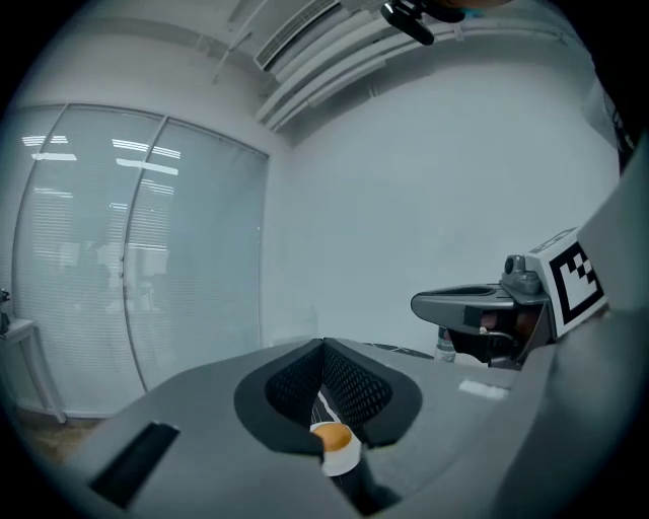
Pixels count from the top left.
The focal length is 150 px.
Tell me which of pixel column 309, row 300 and pixel column 436, row 286 sits nearer to the lens. pixel column 436, row 286
Identify the one closer to the camera: pixel column 343, row 208 or pixel column 257, row 200. pixel column 343, row 208
What is the depth value of pixel column 337, row 148, in inches? 46.6 inches
Please give distance of pixel column 306, row 134 from pixel column 337, row 148. Measure in inches. 27.0 inches
Let me know the depth of pixel column 306, row 134. Measure in inches. 59.5 inches
